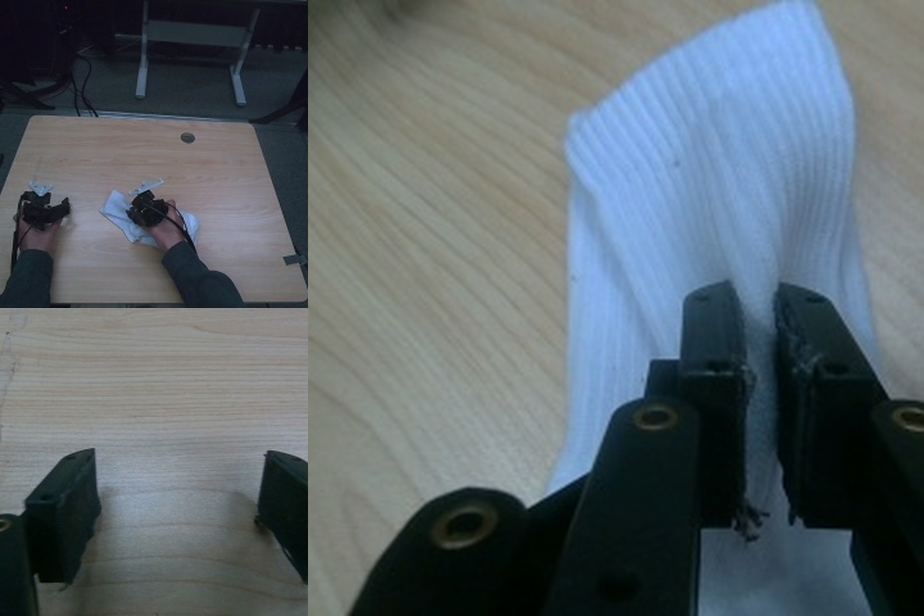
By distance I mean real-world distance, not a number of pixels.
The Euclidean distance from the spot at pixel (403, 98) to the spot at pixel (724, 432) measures 158 millimetres.
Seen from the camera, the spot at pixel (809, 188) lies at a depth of 116 millimetres.
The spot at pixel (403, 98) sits 184 millimetres from the camera.
